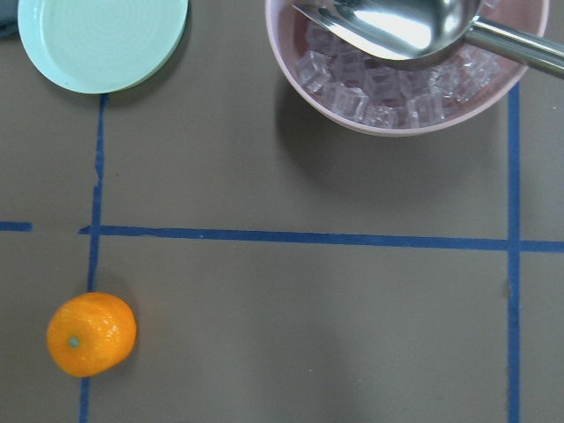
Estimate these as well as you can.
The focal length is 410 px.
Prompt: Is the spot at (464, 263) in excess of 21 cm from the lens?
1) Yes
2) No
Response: 1

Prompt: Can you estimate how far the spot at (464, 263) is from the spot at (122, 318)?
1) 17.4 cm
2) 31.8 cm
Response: 2

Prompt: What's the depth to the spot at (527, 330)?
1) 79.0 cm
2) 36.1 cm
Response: 2

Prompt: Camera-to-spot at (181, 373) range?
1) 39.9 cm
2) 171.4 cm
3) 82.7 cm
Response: 1

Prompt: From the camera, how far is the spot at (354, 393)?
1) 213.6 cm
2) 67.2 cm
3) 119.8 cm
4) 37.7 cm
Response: 4

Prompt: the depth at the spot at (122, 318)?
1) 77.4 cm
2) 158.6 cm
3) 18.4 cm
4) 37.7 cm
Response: 4

